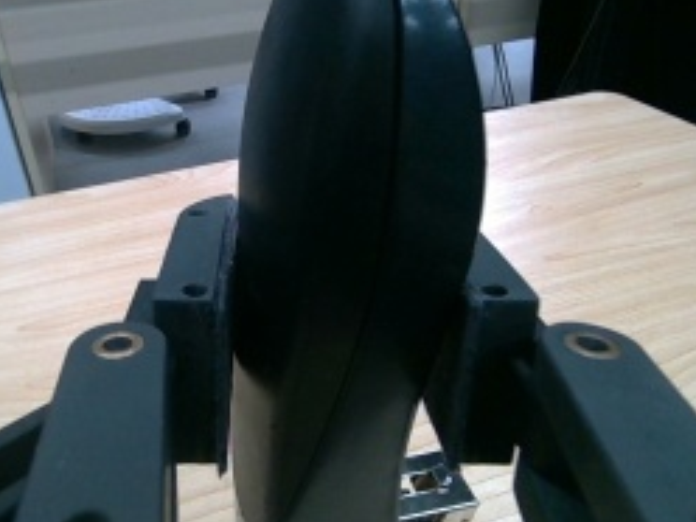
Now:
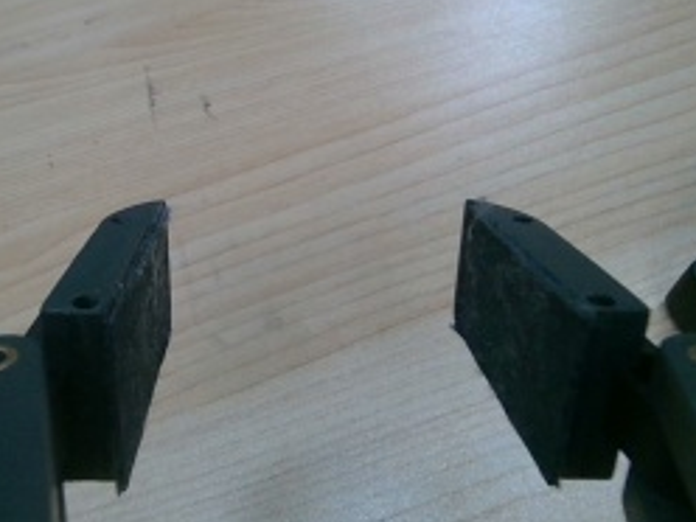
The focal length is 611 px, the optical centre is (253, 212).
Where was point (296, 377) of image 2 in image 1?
out of view
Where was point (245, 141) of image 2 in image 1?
hidden
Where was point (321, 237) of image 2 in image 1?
out of view
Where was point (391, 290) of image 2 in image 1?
out of view
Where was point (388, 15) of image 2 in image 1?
hidden
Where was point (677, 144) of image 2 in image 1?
out of view
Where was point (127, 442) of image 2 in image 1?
on the gripper
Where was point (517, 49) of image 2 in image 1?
hidden
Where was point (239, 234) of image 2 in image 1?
out of view
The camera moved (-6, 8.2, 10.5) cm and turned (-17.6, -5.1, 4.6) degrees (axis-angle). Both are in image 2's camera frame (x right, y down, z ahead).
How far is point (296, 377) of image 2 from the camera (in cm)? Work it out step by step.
Same point in image 1: out of view, so can't triangulate
Depth by eye ≈ 15.9 cm
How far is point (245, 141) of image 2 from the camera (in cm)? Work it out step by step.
Same point in image 1: hidden, so can't triangulate
Depth by eye ≈ 22.2 cm
